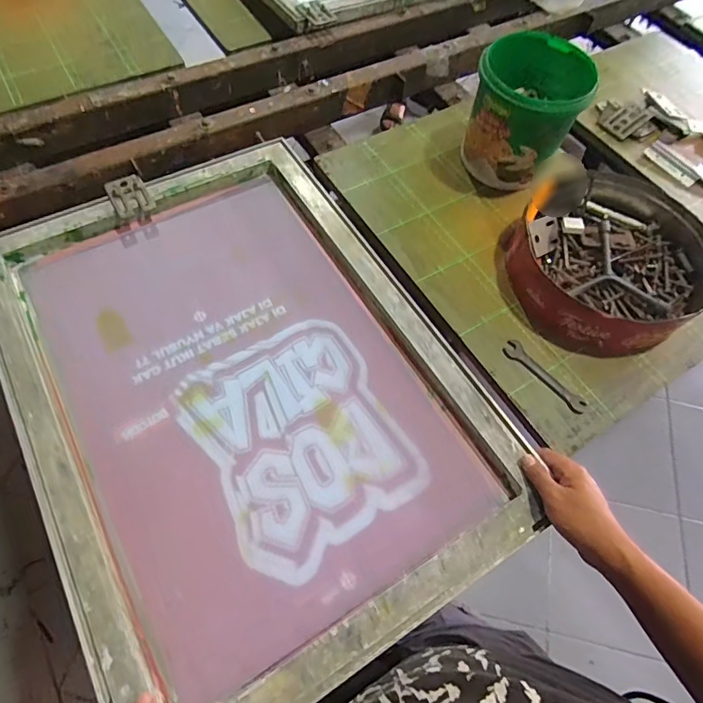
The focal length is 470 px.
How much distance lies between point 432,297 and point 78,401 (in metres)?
0.47

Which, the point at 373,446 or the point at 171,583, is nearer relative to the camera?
the point at 171,583

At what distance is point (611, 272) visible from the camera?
646 millimetres

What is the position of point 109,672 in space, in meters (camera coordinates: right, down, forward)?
(-0.214, 0.284, 0.415)

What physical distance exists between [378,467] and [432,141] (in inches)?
22.91

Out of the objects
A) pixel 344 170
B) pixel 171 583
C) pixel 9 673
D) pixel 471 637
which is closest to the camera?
pixel 171 583

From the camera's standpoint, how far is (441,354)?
0.59 meters

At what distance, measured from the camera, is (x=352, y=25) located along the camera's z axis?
90.1 centimetres

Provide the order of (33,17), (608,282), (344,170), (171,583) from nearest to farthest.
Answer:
(171,583), (608,282), (344,170), (33,17)

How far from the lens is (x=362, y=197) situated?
747 mm

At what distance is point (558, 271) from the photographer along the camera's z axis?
26.03 inches

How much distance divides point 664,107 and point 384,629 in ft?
3.30

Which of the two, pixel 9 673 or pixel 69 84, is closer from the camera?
pixel 69 84

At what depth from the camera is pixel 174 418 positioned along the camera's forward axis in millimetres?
553

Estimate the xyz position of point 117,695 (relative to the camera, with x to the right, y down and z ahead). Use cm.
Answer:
(-20.3, 29.9, 40.8)

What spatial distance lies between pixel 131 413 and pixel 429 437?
0.35 meters

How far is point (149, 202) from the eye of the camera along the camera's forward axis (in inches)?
26.69

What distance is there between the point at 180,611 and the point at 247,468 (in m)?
0.15

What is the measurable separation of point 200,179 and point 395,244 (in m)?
0.31

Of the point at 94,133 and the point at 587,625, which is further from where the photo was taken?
the point at 587,625

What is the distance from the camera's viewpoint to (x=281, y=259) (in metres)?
0.66

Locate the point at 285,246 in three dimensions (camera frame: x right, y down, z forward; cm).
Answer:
(-9.4, -15.0, 67.2)

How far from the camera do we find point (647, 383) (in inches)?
24.22
